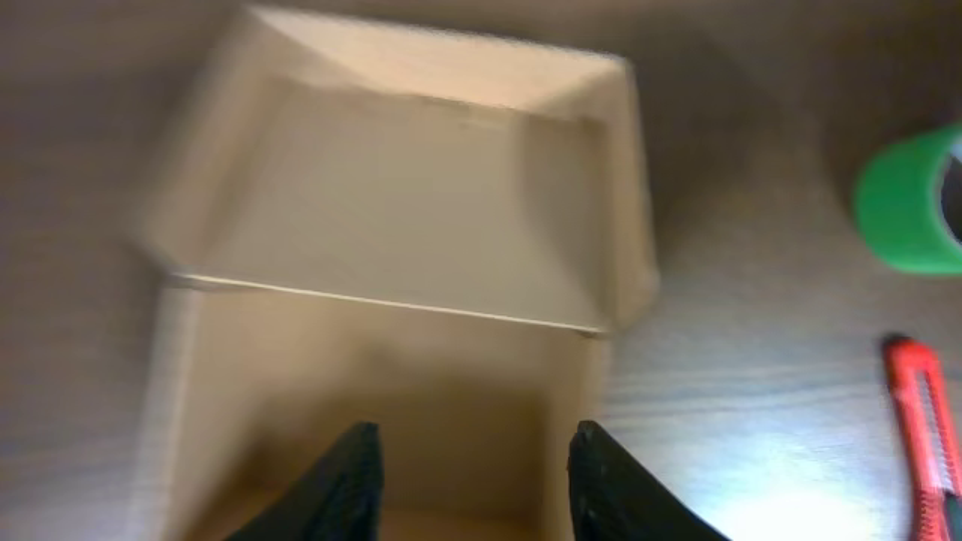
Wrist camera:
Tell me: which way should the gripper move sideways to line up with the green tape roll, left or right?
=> right
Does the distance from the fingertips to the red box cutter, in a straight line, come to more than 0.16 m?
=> yes
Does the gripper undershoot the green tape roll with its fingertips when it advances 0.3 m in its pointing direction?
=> no
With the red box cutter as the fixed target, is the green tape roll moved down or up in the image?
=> down
